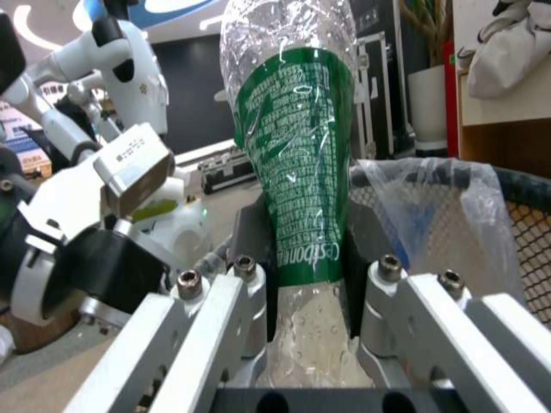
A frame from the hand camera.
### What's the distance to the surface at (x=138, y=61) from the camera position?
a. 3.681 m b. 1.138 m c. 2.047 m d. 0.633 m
b

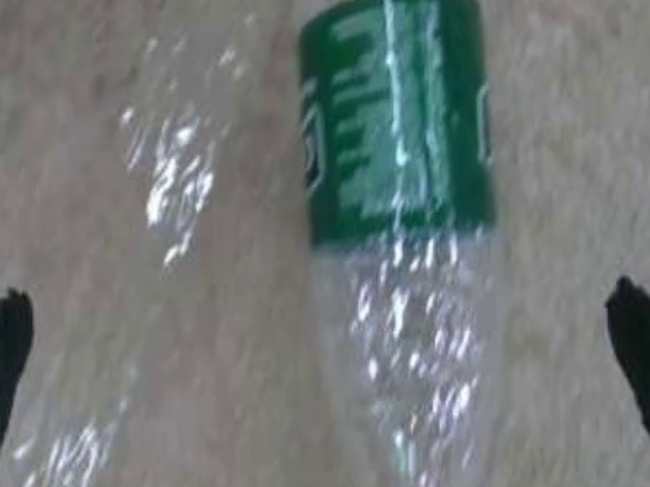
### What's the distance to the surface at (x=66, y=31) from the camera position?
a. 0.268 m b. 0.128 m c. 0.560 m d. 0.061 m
a

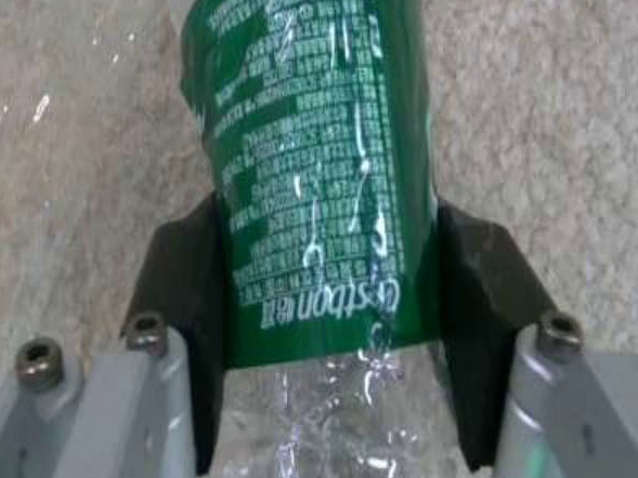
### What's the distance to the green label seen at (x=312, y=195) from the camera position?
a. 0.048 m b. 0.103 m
b

